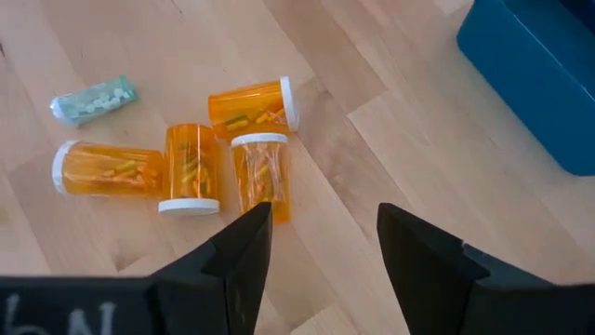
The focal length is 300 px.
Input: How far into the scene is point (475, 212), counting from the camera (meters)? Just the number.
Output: 0.251
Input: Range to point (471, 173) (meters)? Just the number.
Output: 0.258
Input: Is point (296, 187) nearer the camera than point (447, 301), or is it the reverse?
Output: point (447, 301)
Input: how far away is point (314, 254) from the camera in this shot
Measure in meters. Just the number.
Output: 0.246
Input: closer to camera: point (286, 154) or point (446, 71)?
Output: point (286, 154)
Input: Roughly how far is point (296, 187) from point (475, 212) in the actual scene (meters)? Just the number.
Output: 0.152
